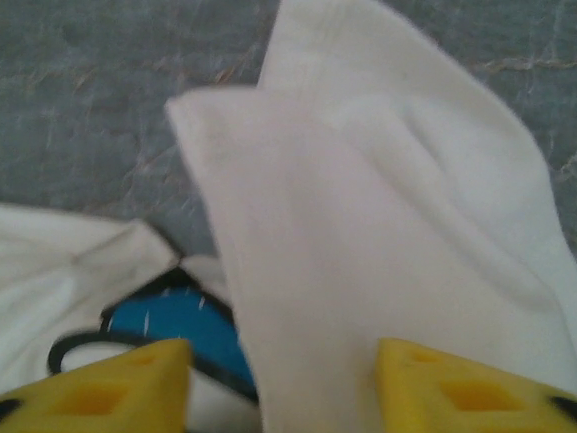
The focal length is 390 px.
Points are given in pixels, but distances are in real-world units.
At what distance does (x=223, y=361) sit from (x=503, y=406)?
0.082 m

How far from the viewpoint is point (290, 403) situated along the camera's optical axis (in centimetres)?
8.9

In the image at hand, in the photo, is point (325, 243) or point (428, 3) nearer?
point (325, 243)

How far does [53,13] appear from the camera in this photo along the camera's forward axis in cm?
18.0

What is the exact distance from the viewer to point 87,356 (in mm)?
130

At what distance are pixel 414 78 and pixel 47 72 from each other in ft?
0.539

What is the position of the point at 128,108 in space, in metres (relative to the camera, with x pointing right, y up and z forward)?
(-0.072, 0.048, 0.172)

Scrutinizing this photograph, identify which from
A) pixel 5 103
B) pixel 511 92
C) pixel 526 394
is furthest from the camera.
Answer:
pixel 5 103

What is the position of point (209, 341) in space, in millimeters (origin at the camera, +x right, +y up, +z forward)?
(-26, -40, 126)

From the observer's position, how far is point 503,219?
134 millimetres

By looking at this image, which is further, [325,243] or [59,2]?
[59,2]

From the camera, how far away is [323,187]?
11.3 centimetres

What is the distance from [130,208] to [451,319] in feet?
0.436

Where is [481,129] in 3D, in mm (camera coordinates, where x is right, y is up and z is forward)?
(66, 30, 134)

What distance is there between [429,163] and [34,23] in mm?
191

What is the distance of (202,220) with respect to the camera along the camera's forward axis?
165 mm

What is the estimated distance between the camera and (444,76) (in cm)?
13.7

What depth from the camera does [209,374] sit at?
12.5 cm

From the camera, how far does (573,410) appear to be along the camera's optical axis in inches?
2.43

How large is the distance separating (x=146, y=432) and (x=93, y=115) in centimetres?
15.1

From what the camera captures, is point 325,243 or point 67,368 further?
point 67,368

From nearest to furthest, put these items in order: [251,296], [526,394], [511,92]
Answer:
[526,394]
[251,296]
[511,92]

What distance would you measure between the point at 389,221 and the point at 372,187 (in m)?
0.012
